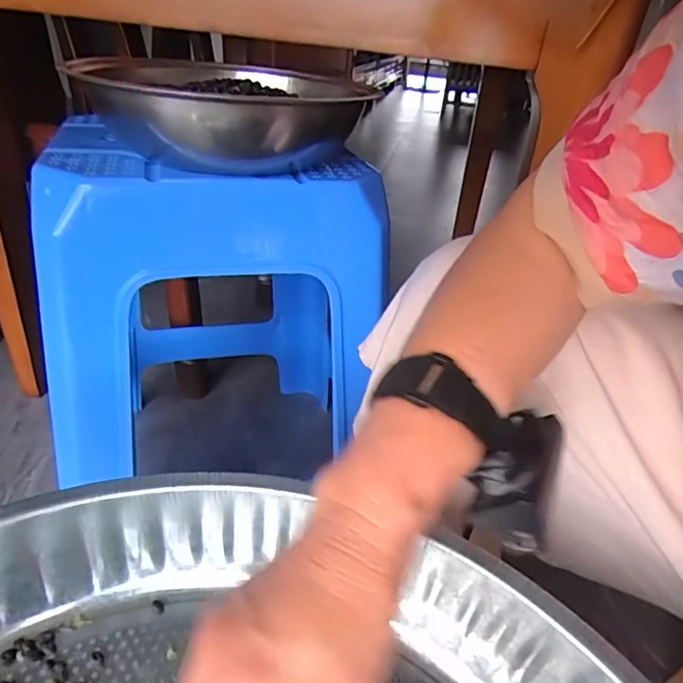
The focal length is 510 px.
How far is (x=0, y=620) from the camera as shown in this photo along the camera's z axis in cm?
29.1

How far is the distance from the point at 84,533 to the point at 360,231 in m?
0.34

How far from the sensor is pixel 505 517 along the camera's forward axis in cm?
22.5

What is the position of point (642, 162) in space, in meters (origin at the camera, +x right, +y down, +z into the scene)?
(0.124, -0.074, 0.211)

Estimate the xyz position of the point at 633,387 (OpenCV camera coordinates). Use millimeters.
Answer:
(175, 27, 307)

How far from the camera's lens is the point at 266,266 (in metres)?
0.45

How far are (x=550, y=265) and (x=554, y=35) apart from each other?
365 millimetres

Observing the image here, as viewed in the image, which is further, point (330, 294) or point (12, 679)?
point (330, 294)

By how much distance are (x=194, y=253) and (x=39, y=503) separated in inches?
9.86

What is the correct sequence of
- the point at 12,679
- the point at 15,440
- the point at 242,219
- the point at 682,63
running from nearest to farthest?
the point at 682,63 < the point at 12,679 < the point at 242,219 < the point at 15,440

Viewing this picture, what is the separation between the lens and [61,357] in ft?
1.50

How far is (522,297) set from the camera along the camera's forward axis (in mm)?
245

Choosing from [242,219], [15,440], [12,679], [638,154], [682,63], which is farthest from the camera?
[15,440]

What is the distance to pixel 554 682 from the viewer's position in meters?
0.26

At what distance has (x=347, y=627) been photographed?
18.0 centimetres

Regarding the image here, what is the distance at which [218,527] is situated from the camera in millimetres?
322

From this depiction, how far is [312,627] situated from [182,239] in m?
0.36

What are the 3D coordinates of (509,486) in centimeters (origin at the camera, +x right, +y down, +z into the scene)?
(7.5, 6.5, 22.8)

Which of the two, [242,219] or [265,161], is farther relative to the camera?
[242,219]

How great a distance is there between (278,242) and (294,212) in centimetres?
3.9

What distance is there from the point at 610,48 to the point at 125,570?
2.039 ft

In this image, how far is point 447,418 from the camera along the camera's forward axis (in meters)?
0.22

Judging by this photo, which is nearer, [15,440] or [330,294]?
[330,294]
